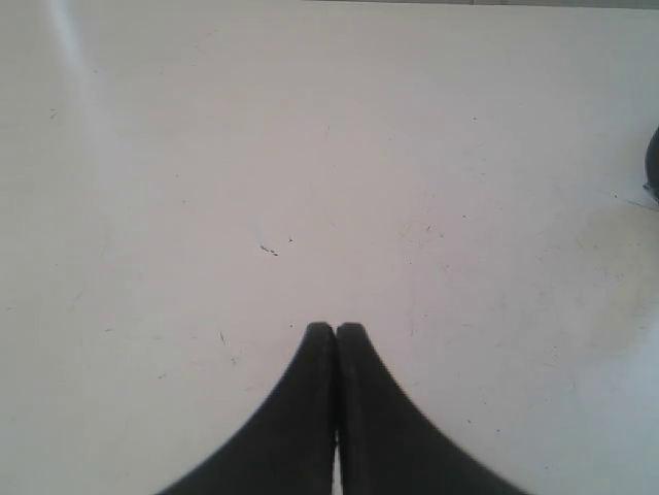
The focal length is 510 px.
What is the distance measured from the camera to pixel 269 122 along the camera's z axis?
1.440ft

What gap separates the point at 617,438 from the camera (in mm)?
232

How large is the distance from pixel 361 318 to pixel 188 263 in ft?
0.363

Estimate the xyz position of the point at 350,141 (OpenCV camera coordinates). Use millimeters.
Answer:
(19, -68, 417)

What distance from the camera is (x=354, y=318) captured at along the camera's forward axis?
280mm

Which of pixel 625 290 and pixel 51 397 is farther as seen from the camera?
pixel 625 290

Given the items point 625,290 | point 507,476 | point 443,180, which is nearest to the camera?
point 507,476

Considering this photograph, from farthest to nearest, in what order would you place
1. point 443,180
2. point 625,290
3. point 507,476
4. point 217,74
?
point 217,74 → point 443,180 → point 625,290 → point 507,476

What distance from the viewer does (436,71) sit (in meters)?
0.523

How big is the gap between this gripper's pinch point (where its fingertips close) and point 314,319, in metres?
0.161

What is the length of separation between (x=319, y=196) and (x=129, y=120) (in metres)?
0.193

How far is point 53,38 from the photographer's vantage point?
1.865 feet

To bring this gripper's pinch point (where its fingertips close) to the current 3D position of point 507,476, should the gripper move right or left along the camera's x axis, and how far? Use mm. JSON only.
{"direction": "right", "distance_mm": 75}

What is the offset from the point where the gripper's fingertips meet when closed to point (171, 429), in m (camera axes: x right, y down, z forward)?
(-0.072, 0.060, 0.111)

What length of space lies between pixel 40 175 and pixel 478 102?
37.1 cm

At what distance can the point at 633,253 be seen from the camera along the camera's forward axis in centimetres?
32.5

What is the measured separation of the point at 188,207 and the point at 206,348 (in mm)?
119

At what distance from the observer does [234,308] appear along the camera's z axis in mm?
283

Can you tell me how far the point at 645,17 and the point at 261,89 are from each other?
51.5 cm

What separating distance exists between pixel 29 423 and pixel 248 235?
15.2 centimetres

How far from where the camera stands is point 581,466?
0.729 ft

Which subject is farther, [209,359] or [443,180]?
[443,180]

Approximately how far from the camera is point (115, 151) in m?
0.400

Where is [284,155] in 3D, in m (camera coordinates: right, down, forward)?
(-0.034, -0.055, 0.400)

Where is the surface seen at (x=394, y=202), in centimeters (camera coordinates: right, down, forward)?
(4.7, -1.5, 35.7)

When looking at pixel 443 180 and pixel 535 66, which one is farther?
pixel 535 66

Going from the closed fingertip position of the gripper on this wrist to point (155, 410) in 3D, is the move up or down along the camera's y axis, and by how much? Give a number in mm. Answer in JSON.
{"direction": "down", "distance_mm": 54}
